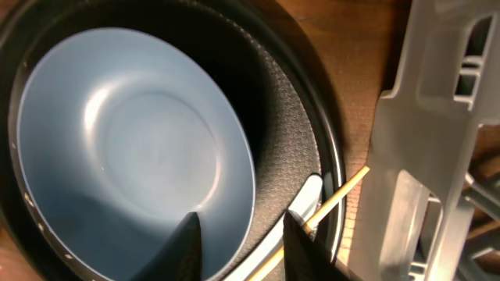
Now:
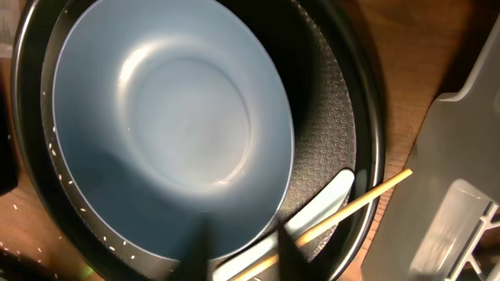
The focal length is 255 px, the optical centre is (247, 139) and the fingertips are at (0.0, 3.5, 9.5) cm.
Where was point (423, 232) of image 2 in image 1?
[385, 224]
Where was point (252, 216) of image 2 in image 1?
[231, 233]
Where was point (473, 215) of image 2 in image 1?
[420, 200]
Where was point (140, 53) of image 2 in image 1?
[101, 94]
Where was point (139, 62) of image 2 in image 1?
[102, 101]
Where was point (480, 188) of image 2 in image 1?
[416, 177]
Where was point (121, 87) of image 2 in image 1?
[88, 127]
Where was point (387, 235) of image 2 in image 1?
[361, 231]
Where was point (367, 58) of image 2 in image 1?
[309, 69]
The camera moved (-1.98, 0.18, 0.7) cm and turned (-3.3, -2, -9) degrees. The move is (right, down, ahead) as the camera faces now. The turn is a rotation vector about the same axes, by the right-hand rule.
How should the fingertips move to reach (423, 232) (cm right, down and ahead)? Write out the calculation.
Same point in image 1: (385, 224)
Lens distortion: small
Without the rotation = (385, 224) rotated by (3.3, 2, 9) degrees = (380, 230)
Parallax in x = 380 - 423 = -43 px
Pixels from centre = 380 - 247 = 133 px
Depth = (focal length · move right - pixels from centre · move ahead) / parallax = (255 · (-1.98) - 133 · 0.7) / (-43) = (-504.9 - 93.1) / (-43) = -598 / (-43) = 13.9 cm
Right of the camera ≈ 9.7 cm
Down from the camera ≈ 5.2 cm
From the fingertips = (right, down, depth) - fingertips = (9.7, 5.2, 13.9) - (0.0, 3.5, 9.5) = (9.7, 1.7, 4.4) cm
Between the fingers? no
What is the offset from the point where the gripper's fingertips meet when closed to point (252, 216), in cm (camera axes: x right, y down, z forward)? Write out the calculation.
Same point in image 1: (231, 233)
Lens distortion: small
Without the rotation = (231, 233) rotated by (3.3, 2, 9) degrees = (227, 214)
Parallax in x = 227 - 252 = -25 px
Pixels from centre = 227 - 247 = -20 px
Depth = (focal length · move right - pixels from centre · move ahead) / parallax = (255 · (-1.98) - (-20) · 0.7) / (-25) = (-504.9 - (-14)) / (-25) = -490.9 / (-25) = 19.6 cm
Right of the camera = (x - centre x) · depth / focal length = (252 - 247) · 19.6 / 255 = 0.4 cm
Down from the camera = (y - centre y) · depth / focal length = (216 - 139) · 19.6 / 255 = 5.9 cm
From the fingertips = (right, down, depth) - fingertips = (0.4, 5.9, 19.6) - (0.0, 3.5, 9.5) = (0.4, 2.4, 10.1) cm
Between the fingers? no
